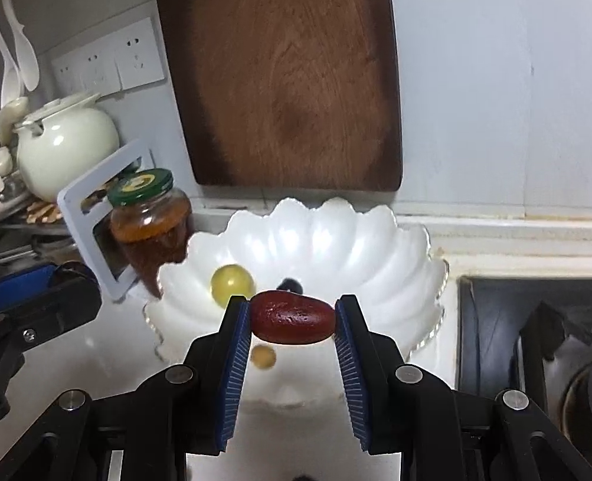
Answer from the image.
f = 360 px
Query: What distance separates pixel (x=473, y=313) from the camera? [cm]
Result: 33.8 cm.
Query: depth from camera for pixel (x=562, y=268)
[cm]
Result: 35.5 cm.
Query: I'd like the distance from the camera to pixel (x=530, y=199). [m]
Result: 0.368 m.
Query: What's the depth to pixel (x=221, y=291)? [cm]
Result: 38.0 cm.
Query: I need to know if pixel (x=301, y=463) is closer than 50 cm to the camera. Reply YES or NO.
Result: YES.
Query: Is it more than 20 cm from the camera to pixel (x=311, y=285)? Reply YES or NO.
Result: YES.
